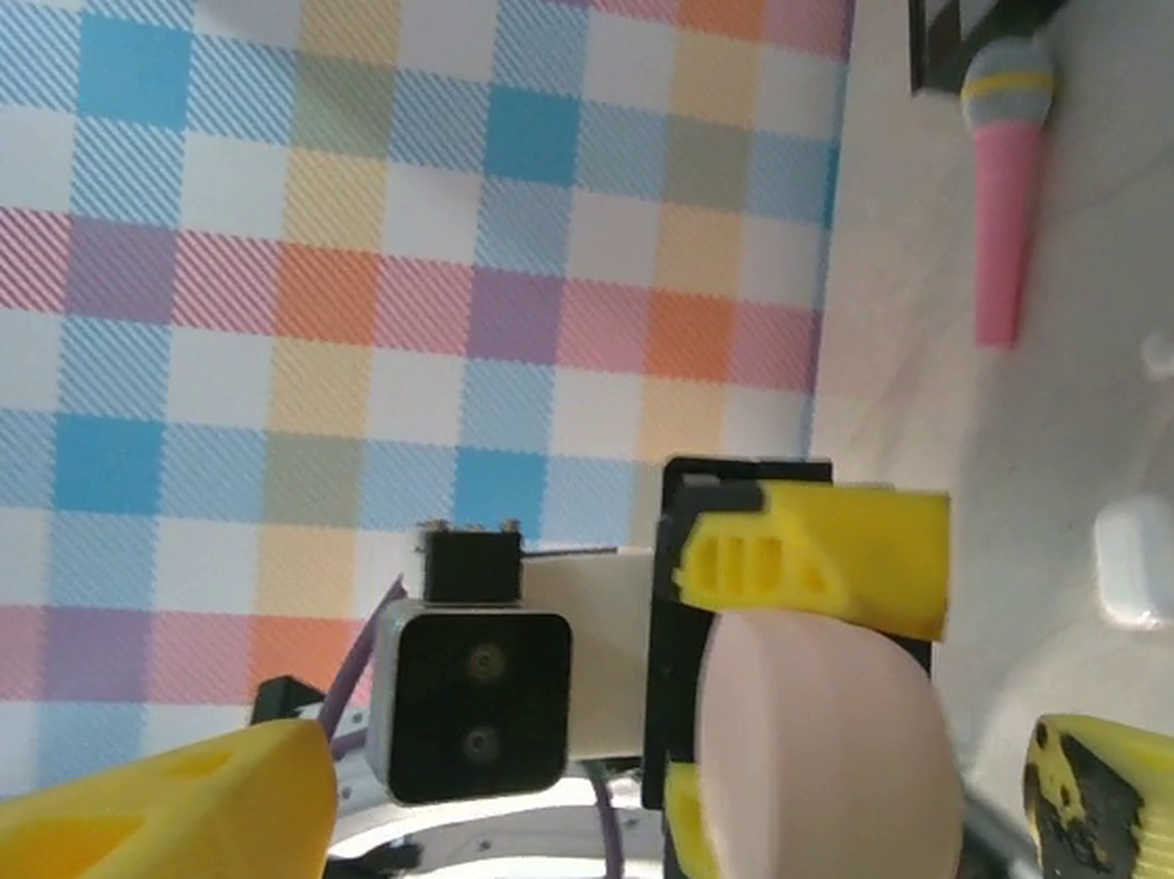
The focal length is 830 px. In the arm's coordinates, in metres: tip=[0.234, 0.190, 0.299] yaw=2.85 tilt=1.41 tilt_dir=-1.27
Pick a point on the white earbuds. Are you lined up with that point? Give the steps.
White earbuds: at (1143, 564)
Spot straight below the gripper: (829, 765)
Error right in the image ≈ -0.185 m (measured in the arm's xy plane; from this camera angle, the point appears right of the landing spot)
Error up in the image ≈ 0.118 m
Image right, in the arm's axes = (cos(yaw), sin(yaw)) = (cos(2.85), sin(2.85)) = (-0.958, 0.287)
Image up, in the arm's axes = (-sin(yaw), cos(yaw)) = (-0.287, -0.958)
Move = error right * image right + error up * image up = -0.185 * (-0.958, 0.287) + 0.118 * (-0.287, -0.958) = (0.143, -0.166) m
New position = tip + move = (0.234, 0.190) + (0.143, -0.166) = (0.377, 0.024) m
Length of the move = sqrt(0.143^2 + (-0.166)^2) = 0.219 m
Lined up (within 0.02 m)? 0.219 >= 0.02, so no
